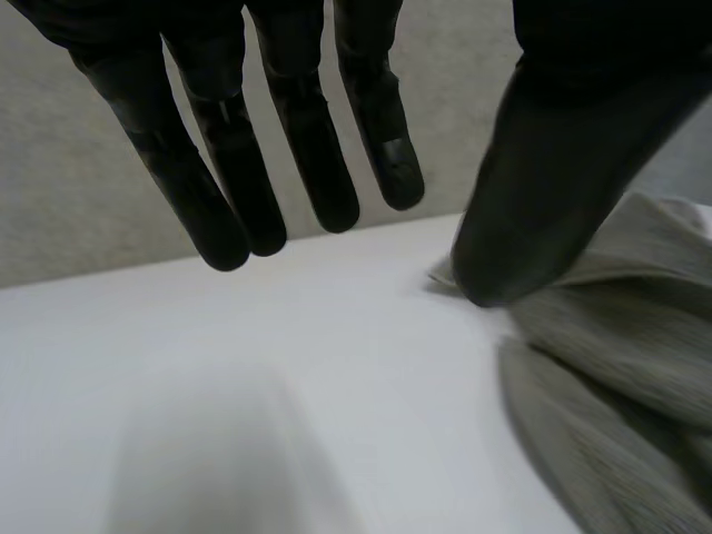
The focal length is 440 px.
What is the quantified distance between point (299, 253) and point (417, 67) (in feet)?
1.15

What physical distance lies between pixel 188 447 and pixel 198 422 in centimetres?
2.3

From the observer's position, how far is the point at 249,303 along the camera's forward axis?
1.602ft

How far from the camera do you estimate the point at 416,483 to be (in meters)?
0.26

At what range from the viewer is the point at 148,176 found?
598mm

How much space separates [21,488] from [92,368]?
13.0 centimetres

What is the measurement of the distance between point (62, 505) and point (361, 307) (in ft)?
0.95

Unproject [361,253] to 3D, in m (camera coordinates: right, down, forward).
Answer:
(0.006, -0.025, 0.622)

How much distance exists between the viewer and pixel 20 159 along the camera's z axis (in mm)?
539

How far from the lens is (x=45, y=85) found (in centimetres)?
52.5

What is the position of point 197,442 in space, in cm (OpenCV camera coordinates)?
(-10.9, 11.7, 29.6)

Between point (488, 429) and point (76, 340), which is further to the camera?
point (76, 340)

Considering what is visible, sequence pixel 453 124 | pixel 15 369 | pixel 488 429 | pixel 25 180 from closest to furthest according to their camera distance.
pixel 488 429 → pixel 15 369 → pixel 25 180 → pixel 453 124

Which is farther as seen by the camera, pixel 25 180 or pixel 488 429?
pixel 25 180

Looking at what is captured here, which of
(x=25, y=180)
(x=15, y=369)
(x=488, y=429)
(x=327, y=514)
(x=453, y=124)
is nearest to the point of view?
(x=327, y=514)

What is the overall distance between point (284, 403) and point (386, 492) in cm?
10.5

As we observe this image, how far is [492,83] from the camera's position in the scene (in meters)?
0.74

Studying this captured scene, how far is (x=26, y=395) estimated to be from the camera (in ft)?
1.17

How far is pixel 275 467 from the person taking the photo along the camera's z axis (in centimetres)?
27.4

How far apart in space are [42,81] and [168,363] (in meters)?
0.40

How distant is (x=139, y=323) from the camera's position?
1.515ft

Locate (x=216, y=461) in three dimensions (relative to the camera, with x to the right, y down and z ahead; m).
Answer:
(-0.091, 0.123, 0.281)

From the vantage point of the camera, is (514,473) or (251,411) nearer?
(514,473)
